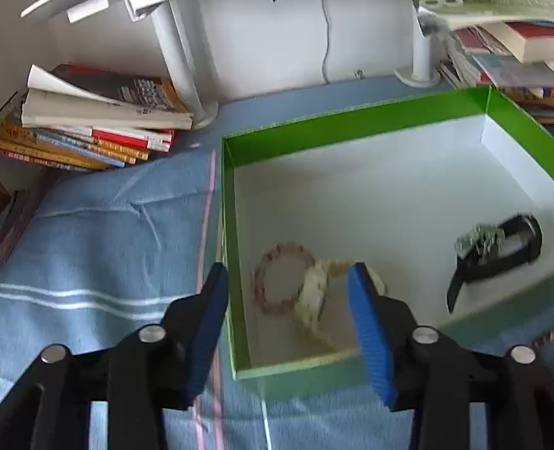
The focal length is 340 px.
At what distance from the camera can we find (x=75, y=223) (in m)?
0.35

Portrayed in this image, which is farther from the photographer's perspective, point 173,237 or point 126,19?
point 126,19

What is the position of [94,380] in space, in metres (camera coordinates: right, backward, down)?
(-0.044, -0.069, 0.039)

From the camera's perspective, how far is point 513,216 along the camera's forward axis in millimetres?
230

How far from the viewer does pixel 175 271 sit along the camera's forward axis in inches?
11.35

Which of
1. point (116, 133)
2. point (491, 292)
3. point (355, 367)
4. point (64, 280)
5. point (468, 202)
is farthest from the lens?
point (116, 133)

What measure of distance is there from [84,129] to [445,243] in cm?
41.6

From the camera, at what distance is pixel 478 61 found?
0.923ft

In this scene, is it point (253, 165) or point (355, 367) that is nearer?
point (355, 367)

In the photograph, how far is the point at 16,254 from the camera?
0.34 metres

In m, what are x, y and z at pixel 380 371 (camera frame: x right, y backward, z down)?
(0.025, -0.075, 0.036)

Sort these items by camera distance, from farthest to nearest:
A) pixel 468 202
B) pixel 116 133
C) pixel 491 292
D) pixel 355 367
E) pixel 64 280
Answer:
pixel 116 133
pixel 64 280
pixel 468 202
pixel 491 292
pixel 355 367

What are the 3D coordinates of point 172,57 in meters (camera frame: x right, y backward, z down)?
(-0.139, -0.389, -0.214)

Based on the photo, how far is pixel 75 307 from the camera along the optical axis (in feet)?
0.89

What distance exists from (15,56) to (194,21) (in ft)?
1.09

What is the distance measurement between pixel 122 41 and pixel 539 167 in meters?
0.56

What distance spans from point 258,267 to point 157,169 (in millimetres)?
196

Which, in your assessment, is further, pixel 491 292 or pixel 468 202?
pixel 468 202

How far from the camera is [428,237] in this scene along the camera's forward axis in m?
0.26

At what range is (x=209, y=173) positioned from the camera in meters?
0.37

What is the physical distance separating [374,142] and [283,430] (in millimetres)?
255

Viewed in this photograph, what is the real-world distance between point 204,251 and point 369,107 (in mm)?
193

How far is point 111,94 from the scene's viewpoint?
1.241 ft
